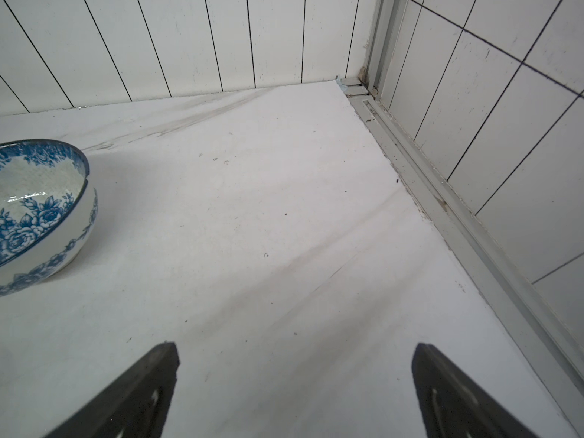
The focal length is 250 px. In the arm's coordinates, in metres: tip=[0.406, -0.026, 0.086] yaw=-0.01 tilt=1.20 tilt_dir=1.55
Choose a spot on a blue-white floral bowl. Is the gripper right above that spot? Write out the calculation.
Blue-white floral bowl: pixel (17, 224)
Spot straight below the gripper: (294, 392)
Error right in the picture ≈ -0.225 m
Error up in the picture ≈ 0.102 m
Picture right, in the arm's axes = (cos(yaw), sin(yaw)) = (cos(-0.01), sin(-0.01)) = (1.000, -0.010)
Picture up, in the arm's axes = (-sin(yaw), cos(yaw)) = (0.010, 1.000)
Move = error right × picture right + error up × picture up = -0.225 × (1.000, -0.010) + 0.102 × (0.010, 1.000) = (-0.224, 0.104) m
Goal = tip + move = (0.406, -0.026) + (-0.224, 0.104) = (0.182, 0.078) m
Length of the move = √((-0.224)² + 0.104²) = 0.247 m
Lined up (within 0.02 m)? 0.247 ≥ 0.02, so no
